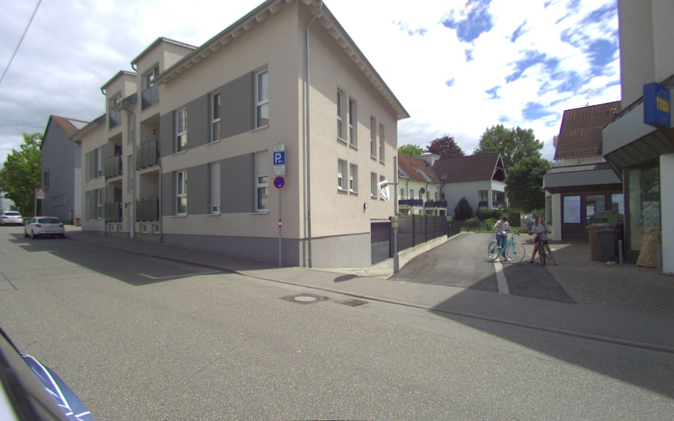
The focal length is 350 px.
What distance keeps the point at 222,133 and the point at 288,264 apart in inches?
242

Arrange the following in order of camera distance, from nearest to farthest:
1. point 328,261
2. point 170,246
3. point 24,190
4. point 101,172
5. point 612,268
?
point 612,268 < point 328,261 < point 170,246 < point 101,172 < point 24,190

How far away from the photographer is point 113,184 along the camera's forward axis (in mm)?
23931

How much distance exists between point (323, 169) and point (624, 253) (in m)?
9.04

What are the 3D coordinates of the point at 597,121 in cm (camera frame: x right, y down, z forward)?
(2619, -835, 3444)

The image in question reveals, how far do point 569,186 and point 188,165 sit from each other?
19.3 meters

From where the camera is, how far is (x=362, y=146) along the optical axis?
1658cm

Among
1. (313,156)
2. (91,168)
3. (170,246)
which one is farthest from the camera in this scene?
(91,168)

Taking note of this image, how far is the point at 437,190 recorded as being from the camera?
54784mm

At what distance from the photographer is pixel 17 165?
54500mm

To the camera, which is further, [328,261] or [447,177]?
[447,177]

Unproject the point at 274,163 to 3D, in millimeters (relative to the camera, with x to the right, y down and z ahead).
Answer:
(-1812, -1402, 11082)

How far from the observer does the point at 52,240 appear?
21905 millimetres

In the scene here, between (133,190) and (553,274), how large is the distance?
2201 centimetres

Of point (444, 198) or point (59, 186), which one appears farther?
point (444, 198)

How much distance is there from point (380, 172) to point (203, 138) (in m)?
9.21

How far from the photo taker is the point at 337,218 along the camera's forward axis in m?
13.6

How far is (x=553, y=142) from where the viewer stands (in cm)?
3830

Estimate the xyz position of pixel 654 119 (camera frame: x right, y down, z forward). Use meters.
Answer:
(5.90, -1.60, 6.39)

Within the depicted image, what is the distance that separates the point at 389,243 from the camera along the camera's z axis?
73.0ft

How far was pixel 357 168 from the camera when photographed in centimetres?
1590

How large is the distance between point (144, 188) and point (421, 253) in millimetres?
16062

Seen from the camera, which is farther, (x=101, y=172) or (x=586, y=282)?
(x=101, y=172)
